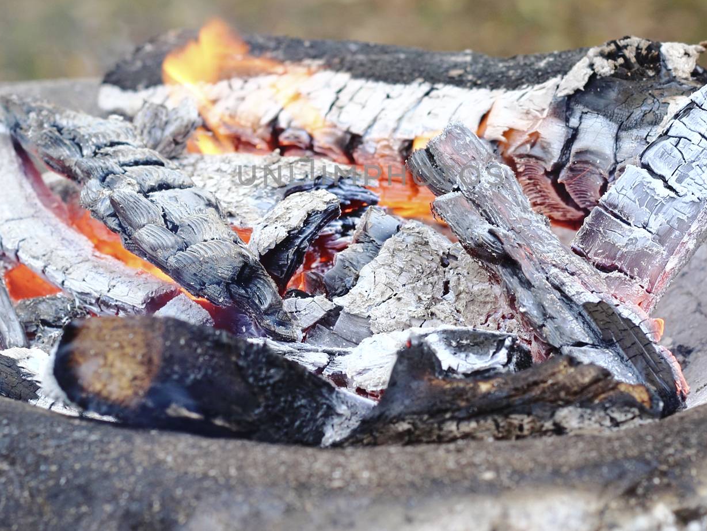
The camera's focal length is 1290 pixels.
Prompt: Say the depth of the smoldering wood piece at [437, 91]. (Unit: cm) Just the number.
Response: 82.5

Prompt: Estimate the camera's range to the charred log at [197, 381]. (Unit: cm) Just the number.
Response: 57.5

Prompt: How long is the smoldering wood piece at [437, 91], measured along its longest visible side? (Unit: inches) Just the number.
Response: 14.4

